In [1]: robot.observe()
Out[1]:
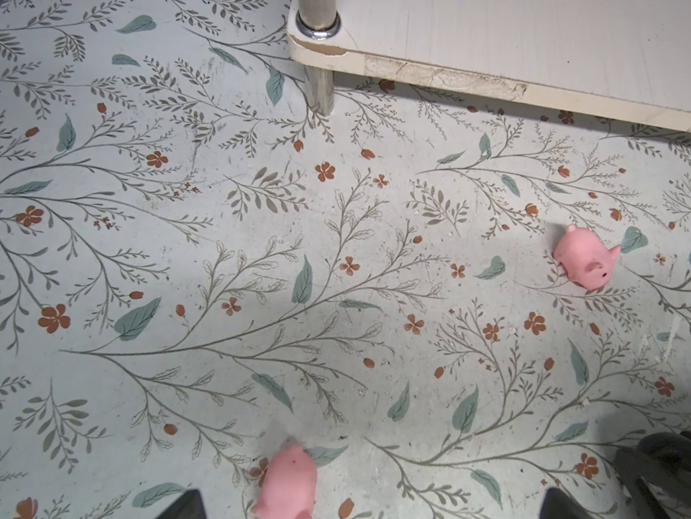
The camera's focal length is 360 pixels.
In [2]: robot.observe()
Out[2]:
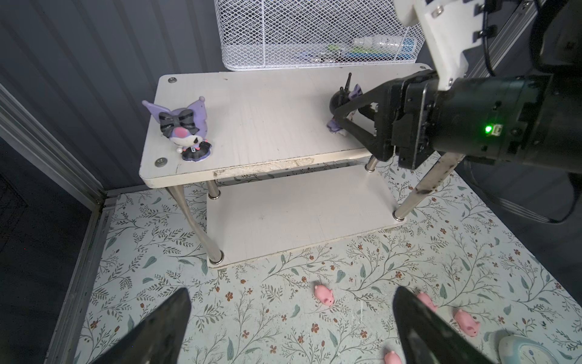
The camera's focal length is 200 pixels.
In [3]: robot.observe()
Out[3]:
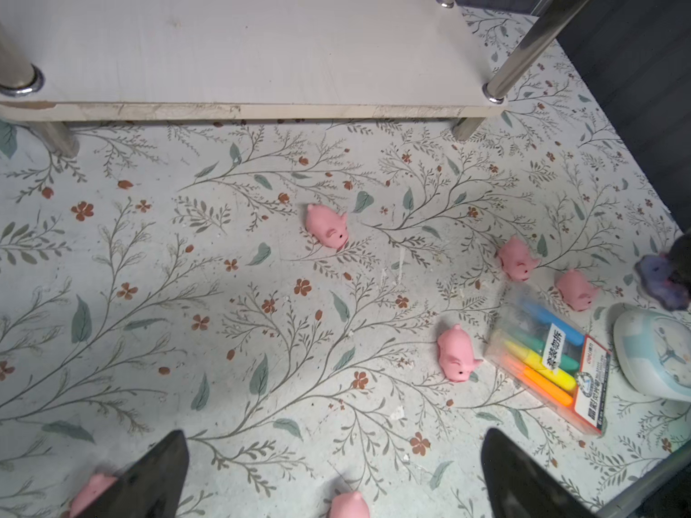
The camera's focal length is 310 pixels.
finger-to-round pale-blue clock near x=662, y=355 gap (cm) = 44.7
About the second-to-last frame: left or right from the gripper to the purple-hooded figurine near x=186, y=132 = left
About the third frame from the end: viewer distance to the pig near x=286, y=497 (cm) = 19.2
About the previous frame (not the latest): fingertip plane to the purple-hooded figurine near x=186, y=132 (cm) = 12.5
